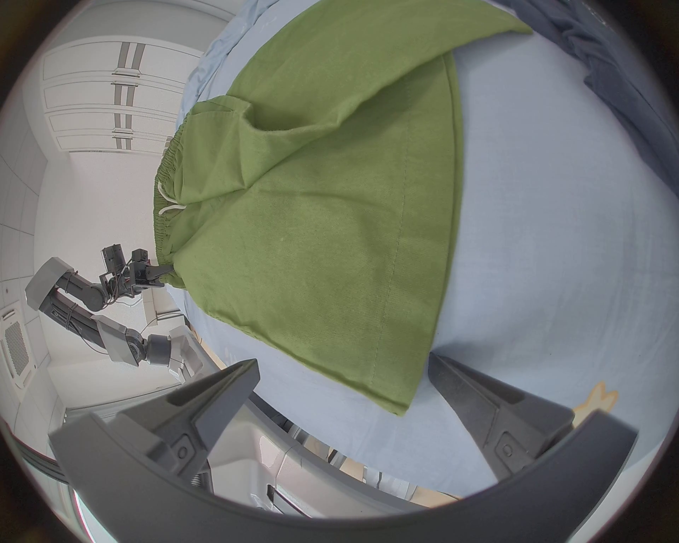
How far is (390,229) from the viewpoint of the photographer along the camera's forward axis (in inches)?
3.19

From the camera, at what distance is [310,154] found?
99 millimetres

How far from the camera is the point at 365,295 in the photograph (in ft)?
0.296

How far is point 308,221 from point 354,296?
0.164ft

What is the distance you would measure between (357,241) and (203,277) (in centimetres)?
18.6

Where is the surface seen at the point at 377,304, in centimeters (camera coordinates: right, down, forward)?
(1.9, 1.6, 8.7)

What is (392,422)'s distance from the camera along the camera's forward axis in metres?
0.089

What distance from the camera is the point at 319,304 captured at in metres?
0.105

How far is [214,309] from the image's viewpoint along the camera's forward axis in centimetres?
18.2

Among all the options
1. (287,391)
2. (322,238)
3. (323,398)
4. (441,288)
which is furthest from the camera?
(287,391)

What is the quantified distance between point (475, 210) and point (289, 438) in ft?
0.822

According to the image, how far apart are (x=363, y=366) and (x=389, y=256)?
60mm

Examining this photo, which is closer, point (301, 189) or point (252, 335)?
point (301, 189)

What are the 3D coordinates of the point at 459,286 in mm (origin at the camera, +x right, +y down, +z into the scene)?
(50, 6, 67)

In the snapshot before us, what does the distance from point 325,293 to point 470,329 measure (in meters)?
0.074

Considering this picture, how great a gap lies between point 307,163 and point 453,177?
8.0 centimetres

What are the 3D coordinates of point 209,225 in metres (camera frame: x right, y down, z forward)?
(-0.133, -0.048, 0.162)

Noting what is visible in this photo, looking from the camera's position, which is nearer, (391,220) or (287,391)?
(391,220)

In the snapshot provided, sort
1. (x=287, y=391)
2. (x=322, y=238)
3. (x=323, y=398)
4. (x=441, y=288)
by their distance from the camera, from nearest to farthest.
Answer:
(x=441, y=288)
(x=322, y=238)
(x=323, y=398)
(x=287, y=391)

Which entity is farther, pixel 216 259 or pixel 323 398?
pixel 216 259

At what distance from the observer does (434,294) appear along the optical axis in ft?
0.238

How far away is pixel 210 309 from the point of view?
0.188m

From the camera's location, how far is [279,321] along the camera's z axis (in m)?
0.125
